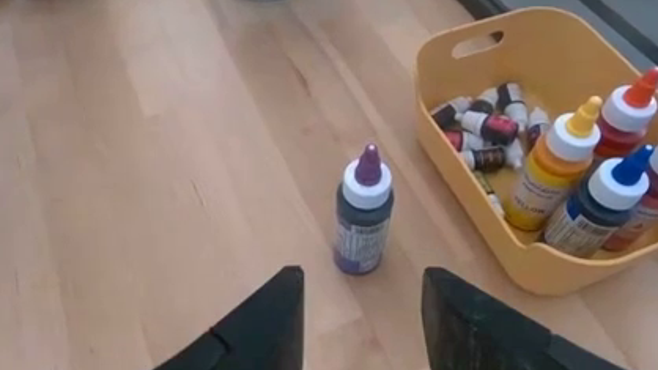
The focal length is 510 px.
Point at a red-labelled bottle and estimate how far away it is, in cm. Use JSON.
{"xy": [627, 111], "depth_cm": 31.9}
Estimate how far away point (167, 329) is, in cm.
34.3
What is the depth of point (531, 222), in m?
0.365
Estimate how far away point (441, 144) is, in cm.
37.2
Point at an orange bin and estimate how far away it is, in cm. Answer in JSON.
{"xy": [543, 51], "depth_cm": 41.8}
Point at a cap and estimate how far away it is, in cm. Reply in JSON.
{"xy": [572, 137], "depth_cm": 30.5}
